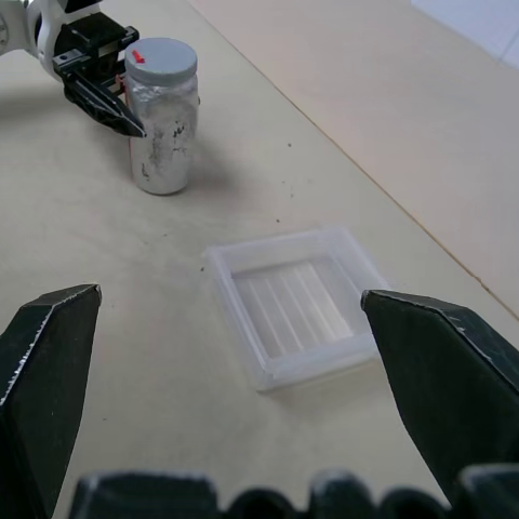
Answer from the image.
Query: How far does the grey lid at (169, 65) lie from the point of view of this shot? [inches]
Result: 11.2 inches.
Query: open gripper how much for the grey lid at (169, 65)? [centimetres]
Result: 4.7 centimetres.
